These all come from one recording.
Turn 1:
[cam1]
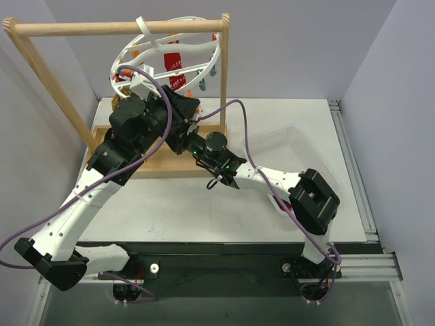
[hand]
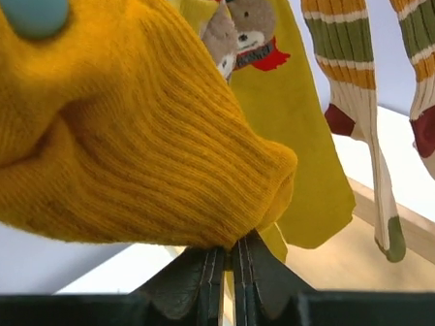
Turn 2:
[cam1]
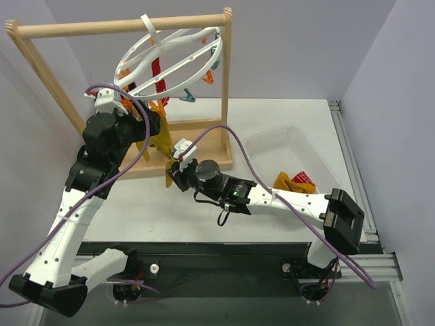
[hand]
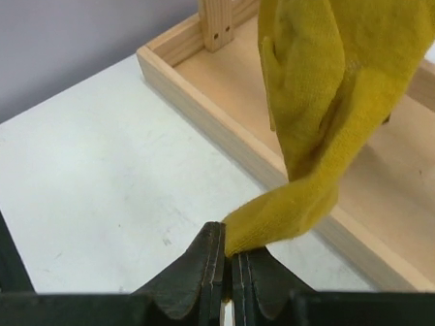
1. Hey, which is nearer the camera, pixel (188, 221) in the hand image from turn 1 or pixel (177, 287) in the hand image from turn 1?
Going with pixel (177, 287) in the hand image from turn 1.
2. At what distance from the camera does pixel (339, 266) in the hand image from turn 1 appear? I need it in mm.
Close to 448 mm.
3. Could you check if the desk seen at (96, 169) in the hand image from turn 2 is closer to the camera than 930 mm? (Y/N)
Y.
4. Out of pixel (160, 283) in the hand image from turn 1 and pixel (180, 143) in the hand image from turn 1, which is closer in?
Pixel (160, 283) in the hand image from turn 1 is closest.
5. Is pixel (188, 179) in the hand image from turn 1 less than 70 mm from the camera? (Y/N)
N.
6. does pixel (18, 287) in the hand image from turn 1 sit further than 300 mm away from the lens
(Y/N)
Y.
